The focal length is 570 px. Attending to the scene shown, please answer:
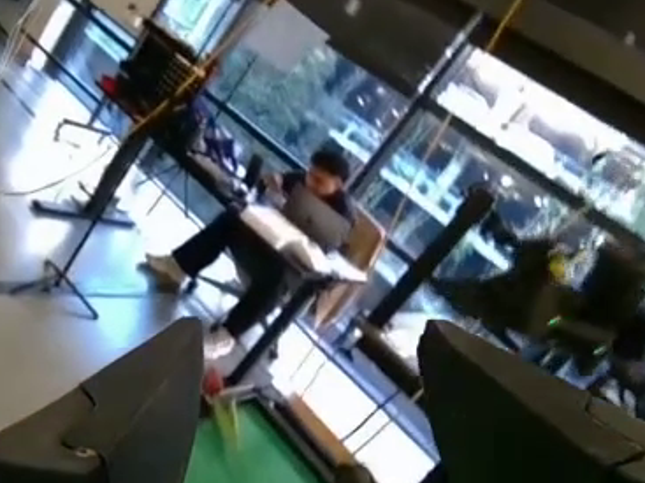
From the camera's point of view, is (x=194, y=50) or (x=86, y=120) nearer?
(x=194, y=50)

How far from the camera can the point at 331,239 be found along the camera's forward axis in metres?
2.509

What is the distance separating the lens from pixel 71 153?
11.431ft

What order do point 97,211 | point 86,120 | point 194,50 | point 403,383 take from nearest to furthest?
point 403,383 < point 194,50 < point 97,211 < point 86,120

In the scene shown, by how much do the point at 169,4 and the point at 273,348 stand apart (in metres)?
2.460

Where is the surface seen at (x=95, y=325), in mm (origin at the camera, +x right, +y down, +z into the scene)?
(-955, 355, 2288)

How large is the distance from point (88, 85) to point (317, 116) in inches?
68.46

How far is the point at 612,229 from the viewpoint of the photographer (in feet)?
10.557

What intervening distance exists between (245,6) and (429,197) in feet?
5.531

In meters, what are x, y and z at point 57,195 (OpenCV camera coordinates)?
(-1.454, -0.252, 2.957)

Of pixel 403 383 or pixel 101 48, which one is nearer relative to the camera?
pixel 403 383

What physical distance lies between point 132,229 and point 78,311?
3.686 ft

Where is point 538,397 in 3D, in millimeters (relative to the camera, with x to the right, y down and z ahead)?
(27, 20, 76)

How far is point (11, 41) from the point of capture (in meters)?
4.107

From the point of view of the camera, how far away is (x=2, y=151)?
2.958 meters

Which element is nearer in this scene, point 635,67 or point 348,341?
point 348,341

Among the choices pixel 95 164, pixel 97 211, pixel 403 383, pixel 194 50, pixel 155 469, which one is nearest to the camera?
pixel 155 469

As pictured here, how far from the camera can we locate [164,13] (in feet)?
12.368

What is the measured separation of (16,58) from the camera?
4095mm

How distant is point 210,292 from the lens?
3240 millimetres

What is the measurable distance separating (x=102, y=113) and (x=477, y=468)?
430.2cm

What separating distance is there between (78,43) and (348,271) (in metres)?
2.848

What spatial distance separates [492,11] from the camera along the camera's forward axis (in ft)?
10.818
